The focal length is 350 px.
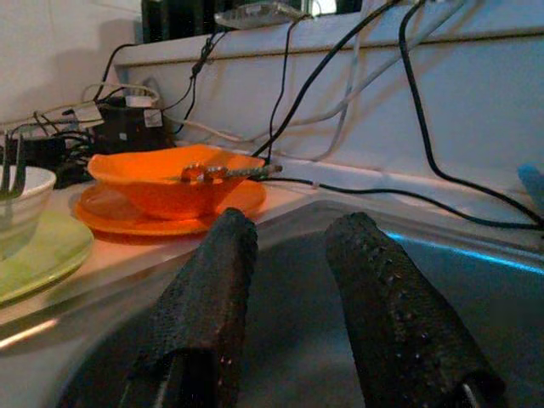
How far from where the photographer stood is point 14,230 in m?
0.250

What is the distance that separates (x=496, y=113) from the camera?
0.343m

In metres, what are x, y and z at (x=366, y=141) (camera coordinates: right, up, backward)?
(0.122, 0.079, -0.439)

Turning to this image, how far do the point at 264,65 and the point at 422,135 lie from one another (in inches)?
9.85

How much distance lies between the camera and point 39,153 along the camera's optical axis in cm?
49.3

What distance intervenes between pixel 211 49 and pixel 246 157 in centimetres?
24.3

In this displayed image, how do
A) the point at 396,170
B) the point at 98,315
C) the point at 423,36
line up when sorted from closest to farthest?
the point at 98,315, the point at 423,36, the point at 396,170

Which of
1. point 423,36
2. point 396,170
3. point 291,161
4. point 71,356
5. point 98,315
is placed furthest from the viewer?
point 291,161

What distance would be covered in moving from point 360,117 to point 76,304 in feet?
1.201

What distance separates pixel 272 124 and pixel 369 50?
17.4 cm

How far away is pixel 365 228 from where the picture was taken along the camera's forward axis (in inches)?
3.51

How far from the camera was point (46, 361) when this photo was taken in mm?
181

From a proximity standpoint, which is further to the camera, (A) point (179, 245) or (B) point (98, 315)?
(A) point (179, 245)

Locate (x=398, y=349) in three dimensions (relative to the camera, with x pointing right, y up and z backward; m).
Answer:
(0.023, -0.027, -0.061)

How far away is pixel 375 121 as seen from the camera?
0.423 meters

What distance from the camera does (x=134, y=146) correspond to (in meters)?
0.634

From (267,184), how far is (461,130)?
10.14 inches

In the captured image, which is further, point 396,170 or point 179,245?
point 396,170

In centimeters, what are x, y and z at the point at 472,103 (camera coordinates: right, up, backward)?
(21.0, 10.4, -35.3)

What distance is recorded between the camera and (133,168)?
0.420m

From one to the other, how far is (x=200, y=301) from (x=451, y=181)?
0.344 metres

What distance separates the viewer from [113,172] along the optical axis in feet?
1.276
